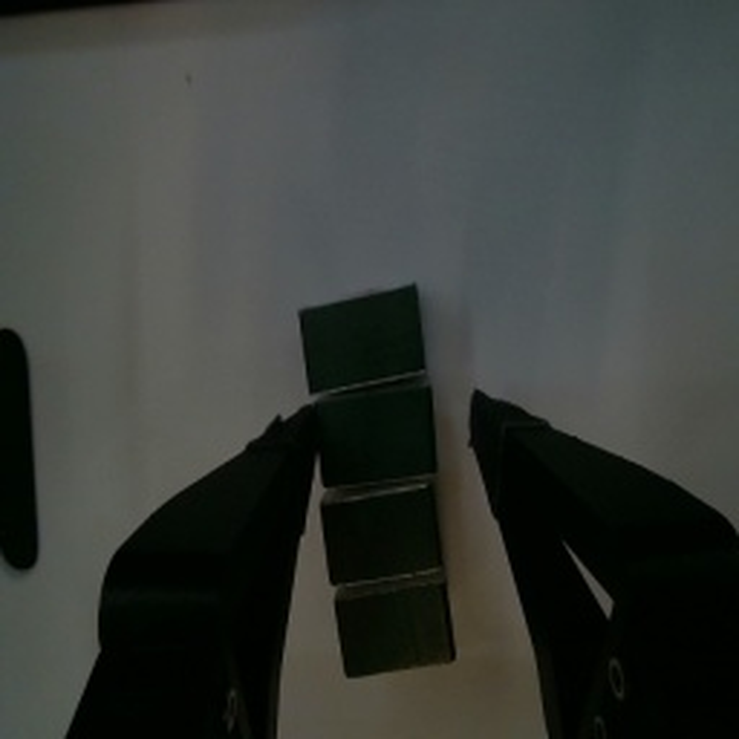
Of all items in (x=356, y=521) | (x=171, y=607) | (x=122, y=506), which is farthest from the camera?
(x=122, y=506)

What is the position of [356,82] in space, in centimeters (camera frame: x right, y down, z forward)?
(-0.6, -8.0, 16.6)

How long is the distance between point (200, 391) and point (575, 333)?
144 mm

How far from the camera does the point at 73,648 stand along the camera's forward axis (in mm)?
193

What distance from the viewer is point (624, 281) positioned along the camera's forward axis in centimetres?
15.9

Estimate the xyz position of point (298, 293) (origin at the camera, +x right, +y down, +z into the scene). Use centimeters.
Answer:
(-2.8, -2.2, 17.3)

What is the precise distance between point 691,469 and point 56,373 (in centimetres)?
24.9

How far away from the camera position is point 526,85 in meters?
0.160

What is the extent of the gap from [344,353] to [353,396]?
0.034 feet

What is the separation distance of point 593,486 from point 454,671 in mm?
111

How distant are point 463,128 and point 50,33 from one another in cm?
16.6

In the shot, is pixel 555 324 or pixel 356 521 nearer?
pixel 356 521

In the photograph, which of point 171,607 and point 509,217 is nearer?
point 171,607

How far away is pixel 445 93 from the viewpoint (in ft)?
0.535

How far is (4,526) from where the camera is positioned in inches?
7.58

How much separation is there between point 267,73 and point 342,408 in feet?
0.337

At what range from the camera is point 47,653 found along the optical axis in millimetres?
195

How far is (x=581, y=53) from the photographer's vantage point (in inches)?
6.17

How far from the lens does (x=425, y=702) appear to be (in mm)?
175

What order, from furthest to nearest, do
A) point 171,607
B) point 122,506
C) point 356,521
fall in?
point 122,506 > point 356,521 > point 171,607

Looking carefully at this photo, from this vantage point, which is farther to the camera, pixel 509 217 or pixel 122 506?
pixel 122 506

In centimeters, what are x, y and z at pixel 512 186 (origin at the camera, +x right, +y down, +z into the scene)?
(5.0, -5.0, 16.2)

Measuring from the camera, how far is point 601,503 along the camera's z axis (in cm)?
8.1
